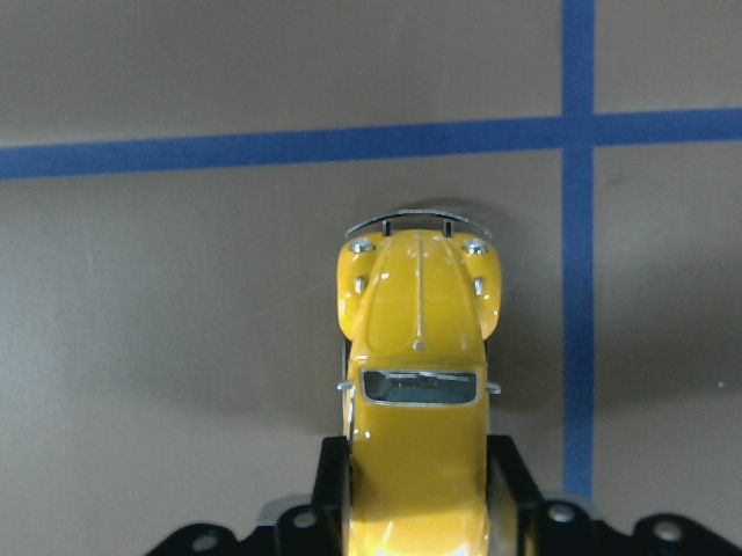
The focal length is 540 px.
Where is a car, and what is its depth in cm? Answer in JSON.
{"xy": [419, 382], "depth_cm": 13.9}
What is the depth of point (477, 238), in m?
0.158
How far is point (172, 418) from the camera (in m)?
0.185
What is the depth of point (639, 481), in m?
0.187
